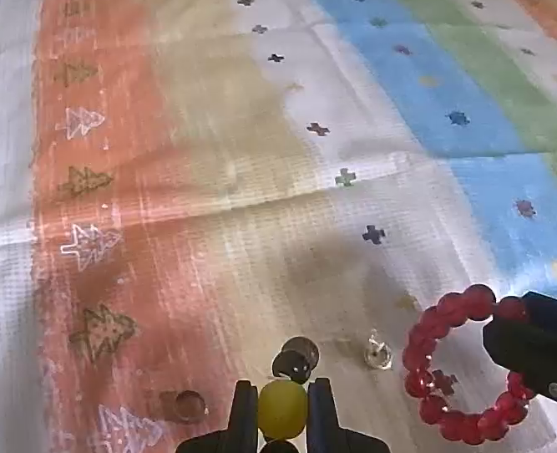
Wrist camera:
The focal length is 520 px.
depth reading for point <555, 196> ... 0.404 m
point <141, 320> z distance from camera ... 0.300 m
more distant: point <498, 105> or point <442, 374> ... point <498, 105>
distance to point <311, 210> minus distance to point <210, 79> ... -0.087 m
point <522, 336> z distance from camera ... 0.149 m
